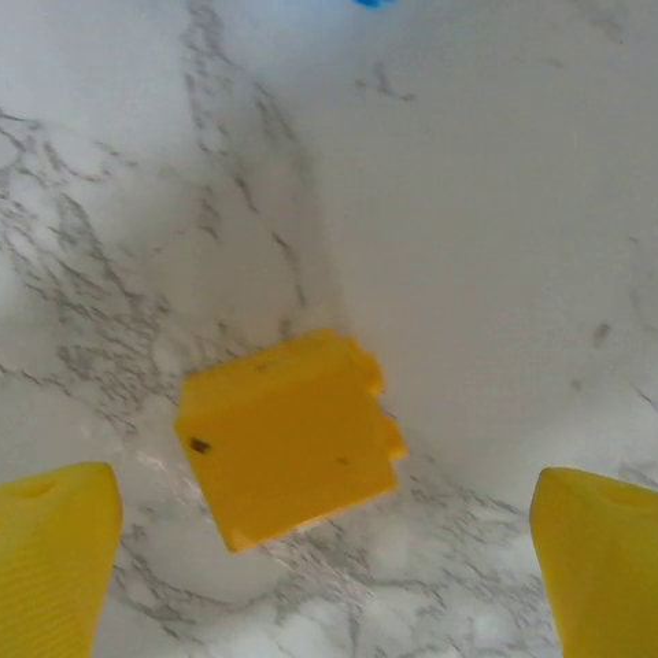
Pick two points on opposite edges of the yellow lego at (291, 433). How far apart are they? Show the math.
Real span ≈ 4.0 cm
Opposite edges: (194, 472), (377, 399)
Span in the image = √((377 - 194)² + (472 - 399)²) = 197 px
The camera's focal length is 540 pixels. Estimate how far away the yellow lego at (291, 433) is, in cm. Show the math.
Depth = focal length · real span / span in the image = 540 · 4.0 / 197 = 11.0 cm
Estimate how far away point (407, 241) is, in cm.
13.8
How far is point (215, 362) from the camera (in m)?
0.135
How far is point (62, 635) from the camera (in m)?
0.077
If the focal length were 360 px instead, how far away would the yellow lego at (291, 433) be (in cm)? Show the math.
Depth = focal length · real span / span in the image = 360 · 4.0 / 197 = 7.3 cm
